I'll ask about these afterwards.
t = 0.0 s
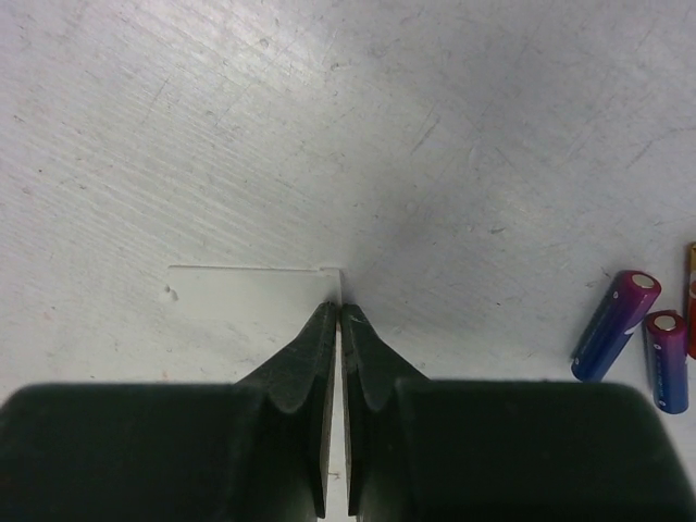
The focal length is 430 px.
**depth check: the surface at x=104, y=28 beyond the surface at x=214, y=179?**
no

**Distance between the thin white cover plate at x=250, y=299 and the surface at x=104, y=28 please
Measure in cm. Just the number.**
9.0

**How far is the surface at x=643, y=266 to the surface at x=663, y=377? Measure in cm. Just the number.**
4.3

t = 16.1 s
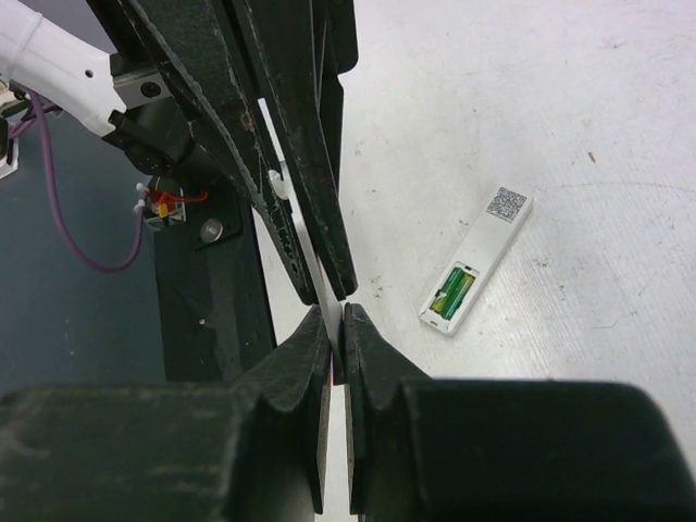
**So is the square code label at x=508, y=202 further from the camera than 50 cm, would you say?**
no

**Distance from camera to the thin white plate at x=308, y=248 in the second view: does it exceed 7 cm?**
yes

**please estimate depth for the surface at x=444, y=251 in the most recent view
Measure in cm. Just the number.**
41.2

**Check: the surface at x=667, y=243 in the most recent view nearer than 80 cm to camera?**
yes

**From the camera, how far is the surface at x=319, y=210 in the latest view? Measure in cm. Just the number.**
9.4

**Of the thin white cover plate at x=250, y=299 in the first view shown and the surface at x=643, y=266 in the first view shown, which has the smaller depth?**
surface at x=643, y=266 in the first view shown

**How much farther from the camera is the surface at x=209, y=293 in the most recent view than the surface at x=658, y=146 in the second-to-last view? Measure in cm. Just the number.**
37.9

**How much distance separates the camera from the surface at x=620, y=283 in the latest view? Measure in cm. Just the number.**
35.4

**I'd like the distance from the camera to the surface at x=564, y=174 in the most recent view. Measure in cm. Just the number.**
39.7

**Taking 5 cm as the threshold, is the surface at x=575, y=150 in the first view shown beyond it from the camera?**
yes

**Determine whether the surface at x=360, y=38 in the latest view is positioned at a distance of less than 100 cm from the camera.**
yes

